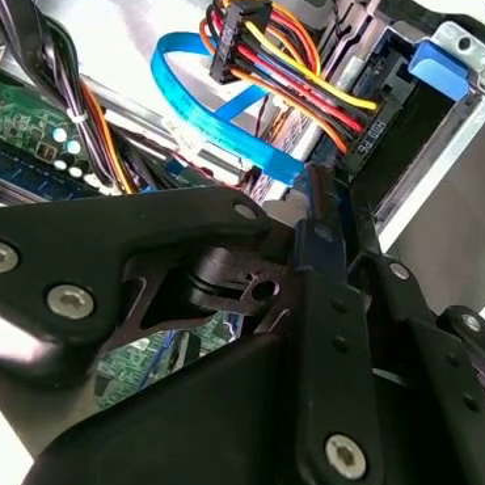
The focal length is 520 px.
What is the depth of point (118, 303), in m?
0.076
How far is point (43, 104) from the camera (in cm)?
29.0
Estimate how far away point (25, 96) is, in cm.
28.8
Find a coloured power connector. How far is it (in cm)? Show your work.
Location: (245, 9)
Edge pixels: (221, 35), (256, 45)
Size in pixels = sqrt((256 - 221)**2 + (45 - 35)**2) = 36 px
Actual size ~ 1.0 cm
Distance from the camera = focal length * actual size / size in pixels = 520 * 1.0 / 36 = 14.4 cm
